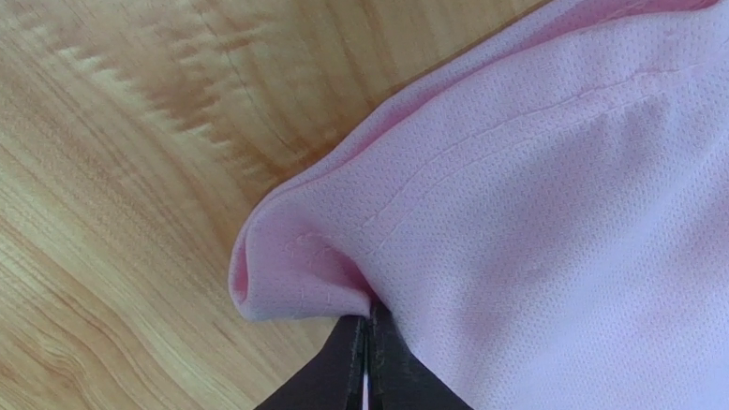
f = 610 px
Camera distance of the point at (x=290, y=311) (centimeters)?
14 cm.
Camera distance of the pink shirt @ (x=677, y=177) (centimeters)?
14 cm.
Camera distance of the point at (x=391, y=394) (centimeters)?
9 cm.
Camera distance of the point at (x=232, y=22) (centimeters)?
11 cm.
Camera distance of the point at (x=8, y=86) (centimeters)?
11 cm.
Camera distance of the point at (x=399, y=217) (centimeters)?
13 cm.
